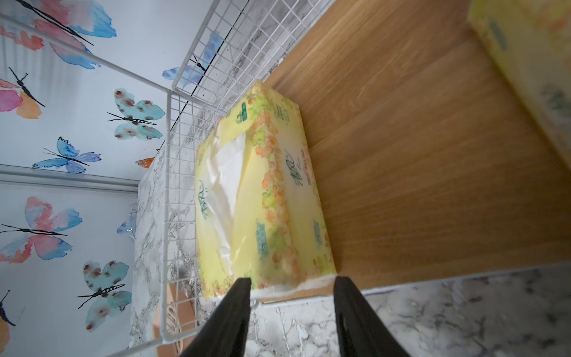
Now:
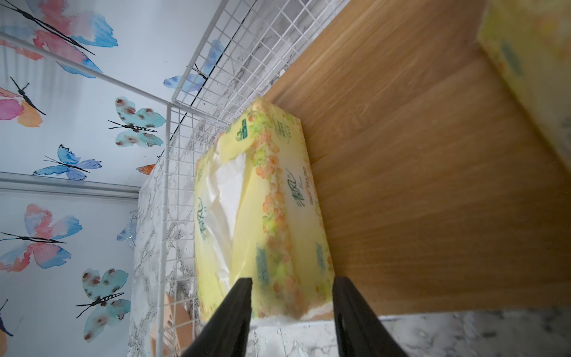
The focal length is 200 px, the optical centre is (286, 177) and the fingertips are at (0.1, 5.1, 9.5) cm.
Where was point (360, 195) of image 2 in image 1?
[356, 174]
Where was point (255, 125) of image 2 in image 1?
[254, 107]
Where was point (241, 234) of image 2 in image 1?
[241, 211]
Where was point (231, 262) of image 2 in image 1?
[231, 239]
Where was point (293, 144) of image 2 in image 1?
[292, 127]
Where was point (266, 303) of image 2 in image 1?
[265, 273]
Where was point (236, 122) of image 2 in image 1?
[236, 105]
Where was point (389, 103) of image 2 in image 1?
[384, 86]
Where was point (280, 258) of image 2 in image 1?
[278, 230]
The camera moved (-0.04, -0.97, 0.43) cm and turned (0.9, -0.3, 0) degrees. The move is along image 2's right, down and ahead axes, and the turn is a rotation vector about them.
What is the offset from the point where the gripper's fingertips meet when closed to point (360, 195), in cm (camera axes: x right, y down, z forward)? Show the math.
Match in image 1: (356, 174)
Lens distortion: small, but non-square pixels can throw off triangulation
Estimated depth: about 12.3 cm
Right of the camera = (x - centre x) * depth / focal length = (360 - 286) * 12.3 / 200 = 4.6 cm
Down from the camera = (y - centre y) * depth / focal length = (195 - 177) * 12.3 / 200 = 1.1 cm
From the fingertips = (right, down, depth) - fingertips = (4.6, 1.1, 12.3) - (0.1, 5.1, 9.5) = (4.5, -4.0, 2.8) cm
Would the fingertips close on that exact spot? no
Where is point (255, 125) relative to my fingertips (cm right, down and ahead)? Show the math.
Match in image 1: (254, 107)
Lens distortion: small
Without the rotation = (254, 107) rotated by (-0.9, 0.3, 0) degrees = (255, 111)
Shift in y = 111 - 125 = -14 px
Pixels from centre = 111 - 177 = -66 px
Depth = (focal length * move down - pixels from centre * move ahead) / shift = (200 * (-0.97) - (-66) * 0.43) / (-14) = (-194 - (-28.38)) / (-14) = -165.62 / (-14) = 11.8 cm
Right of the camera: about -1.9 cm
Down from the camera: about -2.9 cm
From the fingertips = (right, down, depth) - fingertips = (-1.9, -2.9, 11.8) - (0.1, 5.1, 9.5) = (-2.0, -8.0, 2.3) cm
Would the fingertips close on that exact spot? no
